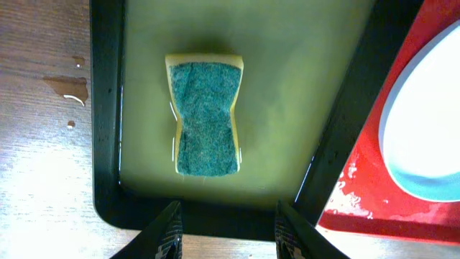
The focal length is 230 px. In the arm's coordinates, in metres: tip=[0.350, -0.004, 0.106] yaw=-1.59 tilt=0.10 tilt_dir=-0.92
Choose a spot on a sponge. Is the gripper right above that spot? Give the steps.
Sponge: pixel (205, 75)
Going straight down, the gripper lands at: (221, 129)
Offset right in the picture ≈ -0.011 m
Offset up in the picture ≈ 0.041 m
Picture right, in the arm's axes = (cos(yaw), sin(yaw)) = (cos(-1.59), sin(-1.59)) = (-0.019, -1.000)
Picture up, in the arm's axes = (-sin(yaw), cos(yaw)) = (1.000, -0.019)
Move = offset right * picture right + offset up * picture up = -0.011 * (-0.019, -1.000) + 0.041 * (1.000, -0.019) = (0.041, 0.010) m
Target = tip + move = (0.350, -0.004) + (0.041, 0.010) = (0.391, 0.006) m
Length of the move = sqrt(0.041^2 + 0.010^2) = 0.042 m
Lined up (within 0.02 m)? 0.042 >= 0.02, so no
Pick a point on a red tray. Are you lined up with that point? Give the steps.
Red tray: pixel (371, 208)
Going straight down, the gripper lands at: (221, 129)
Offset right in the picture ≈ 0.167 m
Offset up in the picture ≈ -0.111 m
Picture right, in the arm's axes = (cos(yaw), sin(yaw)) = (cos(-1.59), sin(-1.59)) = (-0.019, -1.000)
Picture up, in the arm's axes = (-sin(yaw), cos(yaw)) = (1.000, -0.019)
Move = offset right * picture right + offset up * picture up = 0.167 * (-0.019, -1.000) + (-0.111) * (1.000, -0.019) = (-0.114, -0.165) m
Target = tip + move = (0.350, -0.004) + (-0.114, -0.165) = (0.236, -0.169) m
Length of the move = sqrt((-0.114)^2 + (-0.165)^2) = 0.201 m
Lined up (within 0.02 m)? 0.201 >= 0.02, so no
